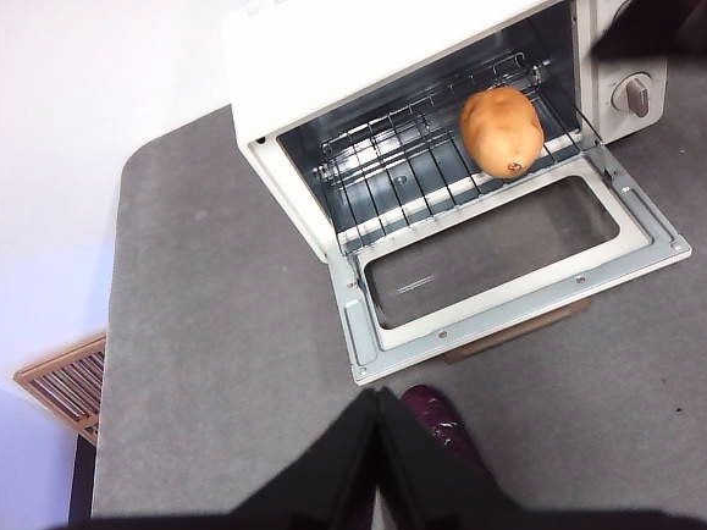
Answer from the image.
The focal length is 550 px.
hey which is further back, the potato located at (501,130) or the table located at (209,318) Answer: The farther one is the table.
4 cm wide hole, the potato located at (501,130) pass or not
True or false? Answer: false
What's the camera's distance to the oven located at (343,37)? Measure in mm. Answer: It's 467 mm away.
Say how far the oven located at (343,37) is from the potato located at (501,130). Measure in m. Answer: I'd say 0.155 m.
